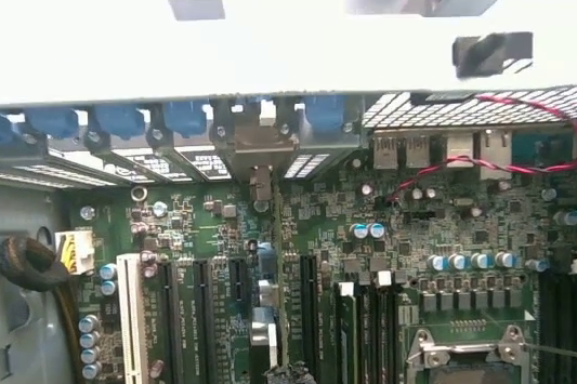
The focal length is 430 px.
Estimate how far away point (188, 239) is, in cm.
24.8
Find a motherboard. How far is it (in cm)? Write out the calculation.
Pixel: (393, 299)
Edges: (79, 280), (539, 303)
Size in pixels = √((539 - 79)² + (303 - 280)²) = 461 px
Actual size ≈ 27.4 cm
Distance = focal length · actual size / size in pixels = 430 · 27.4 / 461 = 25.6 cm
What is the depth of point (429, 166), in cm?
23.3
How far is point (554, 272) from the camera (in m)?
0.250
